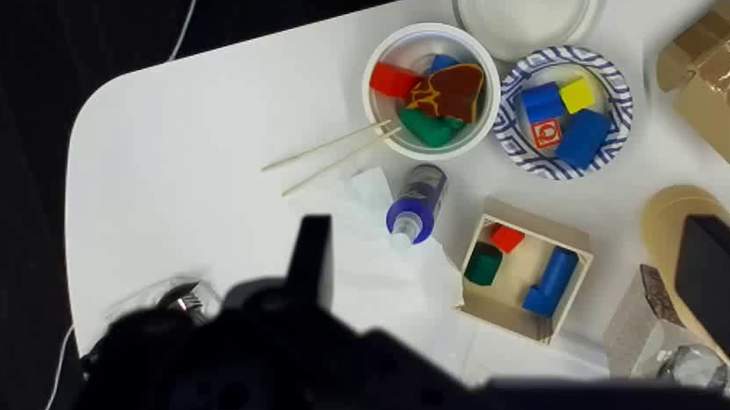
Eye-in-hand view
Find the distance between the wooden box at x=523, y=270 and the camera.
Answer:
79.6 cm.
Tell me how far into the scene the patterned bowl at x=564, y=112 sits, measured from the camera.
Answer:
70.3 cm.
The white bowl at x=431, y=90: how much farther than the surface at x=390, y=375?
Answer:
62.0 cm.
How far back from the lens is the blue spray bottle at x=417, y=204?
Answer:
67.2 cm.
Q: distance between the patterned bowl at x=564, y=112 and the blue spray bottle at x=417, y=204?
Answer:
19.8 cm.
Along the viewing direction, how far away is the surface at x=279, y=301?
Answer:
11.7 cm.
